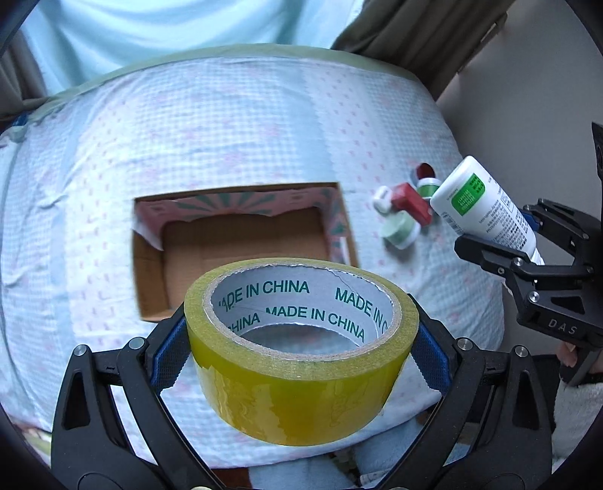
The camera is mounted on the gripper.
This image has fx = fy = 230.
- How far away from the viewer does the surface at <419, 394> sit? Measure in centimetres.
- 37.6 centimetres
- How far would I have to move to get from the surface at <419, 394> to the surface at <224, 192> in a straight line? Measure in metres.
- 0.575 metres
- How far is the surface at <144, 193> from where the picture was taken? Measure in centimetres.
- 36.3 centimetres
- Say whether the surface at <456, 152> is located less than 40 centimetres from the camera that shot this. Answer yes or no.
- no
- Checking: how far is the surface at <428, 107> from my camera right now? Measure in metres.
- 0.618 metres
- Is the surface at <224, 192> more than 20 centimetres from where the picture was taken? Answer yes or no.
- yes
